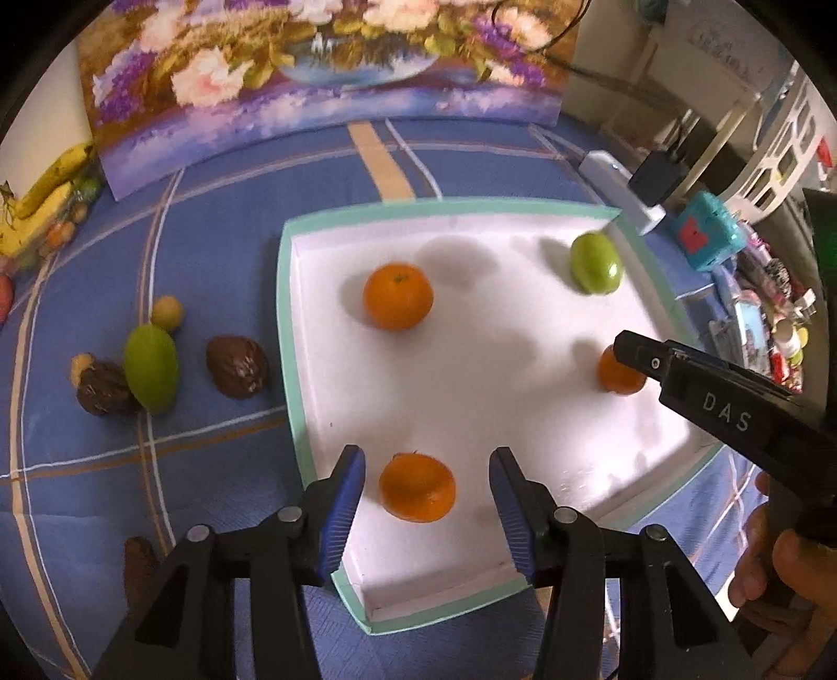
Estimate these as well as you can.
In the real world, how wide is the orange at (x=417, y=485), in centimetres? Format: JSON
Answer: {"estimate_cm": 3.3}
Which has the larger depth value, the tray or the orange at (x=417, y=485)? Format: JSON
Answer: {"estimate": "tray"}
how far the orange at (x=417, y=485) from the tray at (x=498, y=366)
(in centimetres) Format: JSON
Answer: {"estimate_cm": 9.0}
